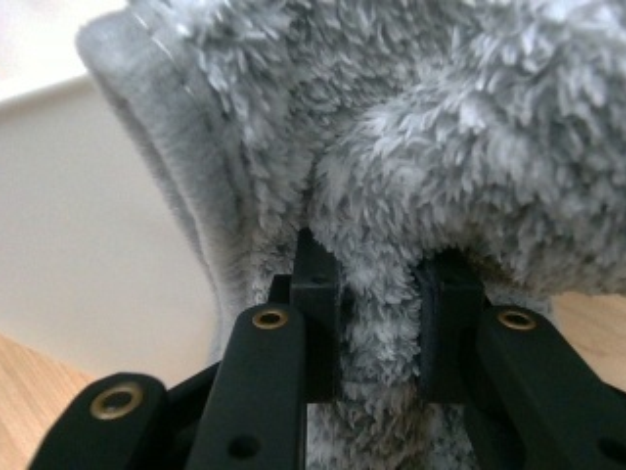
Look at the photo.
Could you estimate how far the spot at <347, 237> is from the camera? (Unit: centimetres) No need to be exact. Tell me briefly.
The camera sees the spot at <347, 237> at a depth of 9 centimetres.
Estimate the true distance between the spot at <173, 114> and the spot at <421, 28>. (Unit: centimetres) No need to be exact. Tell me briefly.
Taking depth into account, the spot at <173, 114> and the spot at <421, 28> are 4 centimetres apart.
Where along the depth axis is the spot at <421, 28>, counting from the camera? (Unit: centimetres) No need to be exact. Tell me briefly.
The distance from the camera to the spot at <421, 28> is 7 centimetres.
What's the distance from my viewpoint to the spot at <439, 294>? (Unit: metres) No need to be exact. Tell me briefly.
From where the picture was taken, the spot at <439, 294> is about 0.08 metres away.
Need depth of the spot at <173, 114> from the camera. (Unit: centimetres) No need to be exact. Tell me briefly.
The distance between the lens and the spot at <173, 114> is 7 centimetres.
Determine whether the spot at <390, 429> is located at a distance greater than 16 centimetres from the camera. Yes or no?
No.
